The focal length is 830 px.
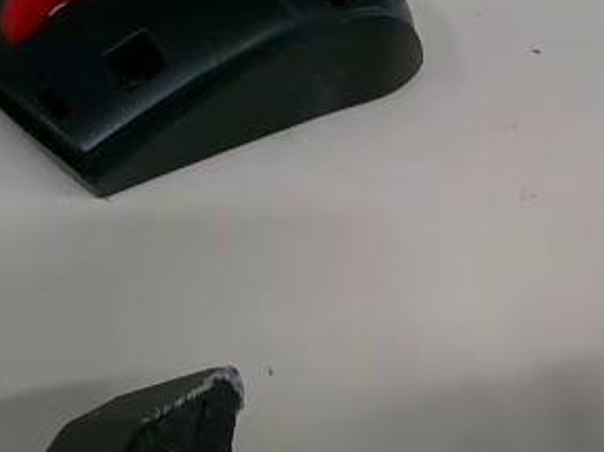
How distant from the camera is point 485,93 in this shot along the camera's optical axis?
195 mm

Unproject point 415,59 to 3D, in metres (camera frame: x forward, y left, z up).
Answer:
(0.193, -0.026, 0.038)

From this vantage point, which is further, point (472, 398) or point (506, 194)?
point (506, 194)

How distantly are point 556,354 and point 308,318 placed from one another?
45 mm

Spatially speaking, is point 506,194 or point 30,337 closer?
point 30,337

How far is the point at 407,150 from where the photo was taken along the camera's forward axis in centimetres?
17.6

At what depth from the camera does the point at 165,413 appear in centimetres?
8.1

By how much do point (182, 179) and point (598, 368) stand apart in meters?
0.08

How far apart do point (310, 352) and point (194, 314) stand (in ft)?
0.06

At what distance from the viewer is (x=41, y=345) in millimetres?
130

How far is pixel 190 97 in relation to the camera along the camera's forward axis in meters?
0.16

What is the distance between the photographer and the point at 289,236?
6.05 inches

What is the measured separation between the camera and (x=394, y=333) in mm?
141

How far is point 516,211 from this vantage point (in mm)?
168

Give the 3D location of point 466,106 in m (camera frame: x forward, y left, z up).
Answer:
(0.191, -0.038, 0.027)

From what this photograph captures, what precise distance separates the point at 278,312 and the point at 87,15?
0.216ft

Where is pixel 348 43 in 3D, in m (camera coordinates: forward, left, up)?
(0.174, -0.010, 0.037)

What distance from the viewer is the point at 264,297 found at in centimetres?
14.3

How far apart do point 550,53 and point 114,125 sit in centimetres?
11.6

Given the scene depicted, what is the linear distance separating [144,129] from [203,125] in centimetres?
1.2
